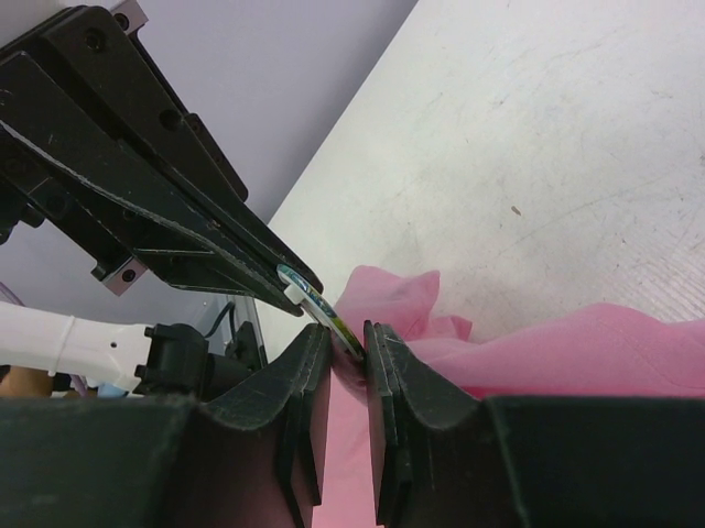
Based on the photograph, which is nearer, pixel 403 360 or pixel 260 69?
pixel 403 360

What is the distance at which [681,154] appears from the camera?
269 mm

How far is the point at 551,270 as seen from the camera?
0.310 m

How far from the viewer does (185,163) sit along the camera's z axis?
0.506ft

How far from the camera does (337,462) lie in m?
0.403

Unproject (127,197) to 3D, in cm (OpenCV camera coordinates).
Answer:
(-7.6, -2.2, 14.6)

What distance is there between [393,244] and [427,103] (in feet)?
0.580

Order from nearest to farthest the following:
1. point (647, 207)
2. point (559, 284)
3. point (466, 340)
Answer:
point (647, 207) < point (559, 284) < point (466, 340)

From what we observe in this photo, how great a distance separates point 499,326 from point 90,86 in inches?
11.45

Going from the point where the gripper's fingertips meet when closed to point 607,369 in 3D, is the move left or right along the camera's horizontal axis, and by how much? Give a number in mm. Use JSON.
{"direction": "right", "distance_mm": 151}

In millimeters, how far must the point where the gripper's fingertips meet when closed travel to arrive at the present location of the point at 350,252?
368

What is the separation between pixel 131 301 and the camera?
0.798 metres

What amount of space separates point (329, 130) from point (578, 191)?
0.479 metres

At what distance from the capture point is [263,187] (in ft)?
2.429

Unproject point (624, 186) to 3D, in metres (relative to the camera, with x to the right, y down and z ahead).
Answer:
(0.185, -0.051, 0.290)

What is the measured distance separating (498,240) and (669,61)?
6.58 inches

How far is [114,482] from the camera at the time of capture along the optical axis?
28 millimetres

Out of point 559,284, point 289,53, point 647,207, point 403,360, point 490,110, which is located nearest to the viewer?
point 403,360

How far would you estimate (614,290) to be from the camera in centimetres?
27.1

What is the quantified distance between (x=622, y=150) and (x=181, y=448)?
349 millimetres

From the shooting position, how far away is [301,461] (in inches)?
2.49

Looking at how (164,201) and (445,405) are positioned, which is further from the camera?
(164,201)

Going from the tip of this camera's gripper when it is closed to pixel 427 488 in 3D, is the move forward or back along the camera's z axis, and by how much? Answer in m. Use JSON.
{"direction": "back", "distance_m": 0.098}

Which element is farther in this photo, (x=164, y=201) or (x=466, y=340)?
(x=466, y=340)

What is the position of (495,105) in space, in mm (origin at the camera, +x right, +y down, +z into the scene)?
(139, -151, 415)

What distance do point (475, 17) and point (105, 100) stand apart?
0.469 meters

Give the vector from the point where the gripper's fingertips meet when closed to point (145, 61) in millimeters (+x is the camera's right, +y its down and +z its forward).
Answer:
(-72, -93, 9)
